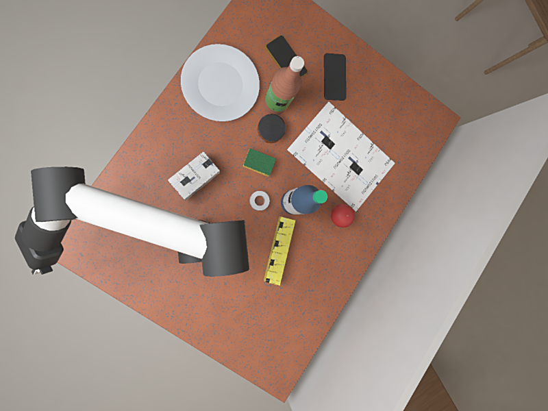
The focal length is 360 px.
What's the distance from my viewpoint to the sponge located at (259, 162)?
roughly 1.094 meters
What is the depth value of the plate located at (220, 82)?
roughly 1.108 meters
Please tell me whether point (146, 355) or the box located at (194, 176) is farther from the camera.
point (146, 355)
How far apart, point to point, are point (40, 105) and the can located at (271, 128)?
roughly 1.425 meters
What is the distance between the camera and point (486, 229)?
roughly 0.853 meters
Tell me which of the can located at (271, 128) and point (40, 105) is more distant from the lens.
point (40, 105)
